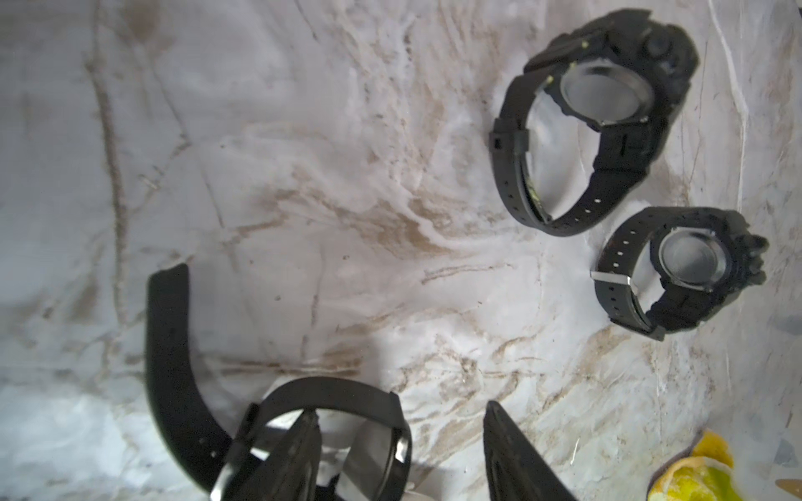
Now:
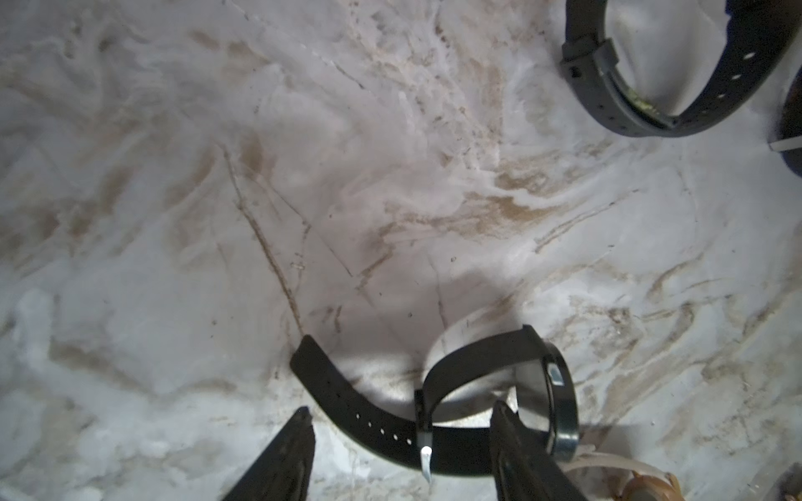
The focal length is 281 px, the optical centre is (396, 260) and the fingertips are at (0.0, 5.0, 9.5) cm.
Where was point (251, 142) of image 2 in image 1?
[146, 3]
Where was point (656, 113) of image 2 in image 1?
[540, 206]
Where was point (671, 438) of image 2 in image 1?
[474, 487]
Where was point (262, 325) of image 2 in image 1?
[55, 234]
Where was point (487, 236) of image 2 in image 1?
[385, 249]
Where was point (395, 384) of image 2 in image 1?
[228, 373]
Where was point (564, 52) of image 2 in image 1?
[495, 124]
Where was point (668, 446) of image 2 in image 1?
[470, 494]
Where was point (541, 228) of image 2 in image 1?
[433, 263]
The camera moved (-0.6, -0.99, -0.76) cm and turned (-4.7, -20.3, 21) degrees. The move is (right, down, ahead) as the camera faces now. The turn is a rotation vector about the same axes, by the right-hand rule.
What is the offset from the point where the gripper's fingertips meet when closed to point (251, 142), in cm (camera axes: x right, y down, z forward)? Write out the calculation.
Match in image 1: (146, 3)
Lens distortion: small
Without the rotation = (146, 3) rotated by (4.7, 20.3, -21) degrees = (217, 102)
Shift in y = 102 − 142 = -40 px
Pixels from centre = 102 − 260 = -158 px
Depth = (focal length × move down − pixels from centre × move ahead) / shift = (281 × (-0.99) − (-158) × (-0.76)) / (-40) = (-278.19 − 120.08) / (-40) = -398.27 / (-40) = 10.0 cm
Right of the camera ≈ -5.1 cm
Down from the camera ≈ -3.9 cm
Offset = (right, down, depth) − fingertips = (-5.1, -3.9, 10.0) − (0.0, 5.0, 9.5) = (-5.1, -8.9, 0.5) cm
Would the fingertips close on that exact spot? no
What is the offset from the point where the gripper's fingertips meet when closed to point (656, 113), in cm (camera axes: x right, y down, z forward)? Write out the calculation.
Match in image 1: (540, 206)
Lens distortion: small, but non-square pixels can throw off triangulation
Depth ≈ 9.7 cm
Right of the camera ≈ 9.0 cm
Down from the camera ≈ -4.8 cm
Offset = (right, down, depth) − fingertips = (9.0, -4.8, 9.7) − (0.0, 5.0, 9.5) = (9.0, -9.8, 0.2) cm
Would the fingertips close on that exact spot? no
